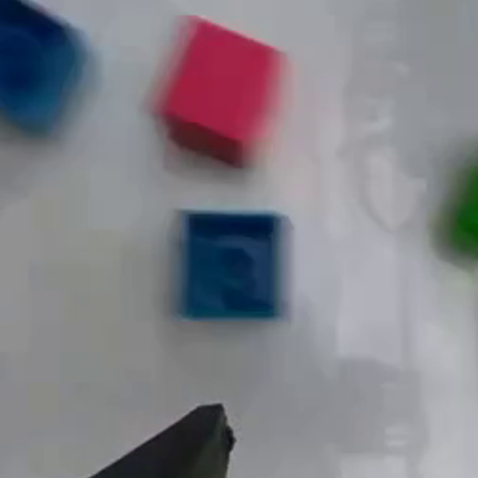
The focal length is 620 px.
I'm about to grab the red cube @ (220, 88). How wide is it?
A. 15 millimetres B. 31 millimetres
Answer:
B
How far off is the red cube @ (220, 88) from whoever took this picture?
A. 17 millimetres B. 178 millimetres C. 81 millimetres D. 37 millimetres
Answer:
B
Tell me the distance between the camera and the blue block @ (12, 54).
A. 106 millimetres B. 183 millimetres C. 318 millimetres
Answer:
B
